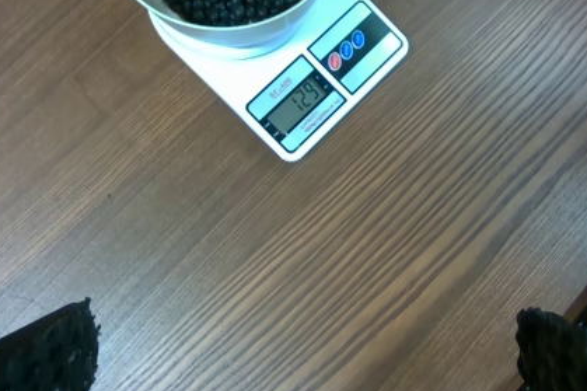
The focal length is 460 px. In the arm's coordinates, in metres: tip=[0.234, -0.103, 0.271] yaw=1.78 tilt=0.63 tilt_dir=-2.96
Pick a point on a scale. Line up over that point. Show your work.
Scale: pixel (296, 81)
Going straight down, the gripper lands at: (309, 270)
Offset right in the picture ≈ -0.013 m
Offset up in the picture ≈ 0.155 m
Picture right, in the arm's axes = (cos(yaw), sin(yaw)) = (cos(1.78), sin(1.78)) = (-0.208, 0.978)
Picture up, in the arm's axes = (-sin(yaw), cos(yaw)) = (-0.978, -0.208)
Move = offset right × picture right + offset up × picture up = -0.013 × (-0.208, 0.978) + 0.155 × (-0.978, -0.208) = (-0.149, -0.045) m
Goal = tip + move = (0.234, -0.103) + (-0.149, -0.045) = (0.085, -0.148) m
Length of the move = √((-0.149)² + (-0.045)²) = 0.156 m
Lined up before the move (within 0.02 m)? 0.156 ≥ 0.02, so no
